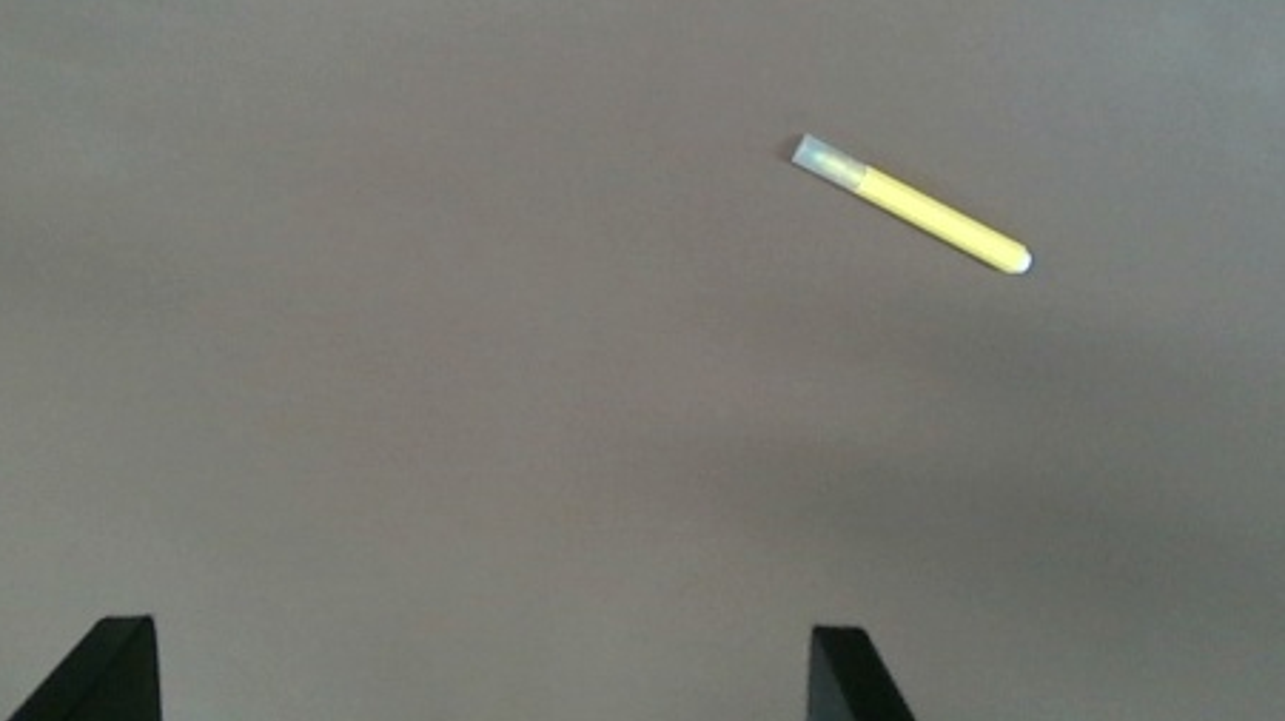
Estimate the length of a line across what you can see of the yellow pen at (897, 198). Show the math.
Real span ≈ 13.4 cm
Edge pixels: (795, 145), (1028, 267)
Apparent span = √((1028 - 795)² + (267 - 145)²) = 263 px
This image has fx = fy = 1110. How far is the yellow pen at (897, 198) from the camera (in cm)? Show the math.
Depth = focal length · real span / apparent span = 1110 · 13.4 / 263 = 56.6 cm
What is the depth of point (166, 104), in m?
0.578
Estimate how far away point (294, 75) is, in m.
0.570
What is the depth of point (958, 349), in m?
0.580
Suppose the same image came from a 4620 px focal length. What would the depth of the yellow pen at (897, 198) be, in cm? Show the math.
Depth = focal length · real span / apparent span = 4620 · 13.4 / 263 = 235.4 cm
